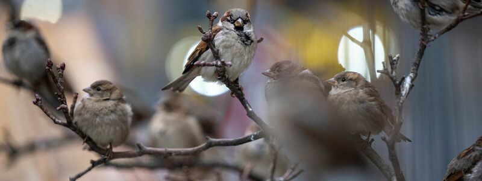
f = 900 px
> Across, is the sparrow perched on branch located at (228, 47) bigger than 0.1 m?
No
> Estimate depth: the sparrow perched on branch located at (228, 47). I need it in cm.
99.6
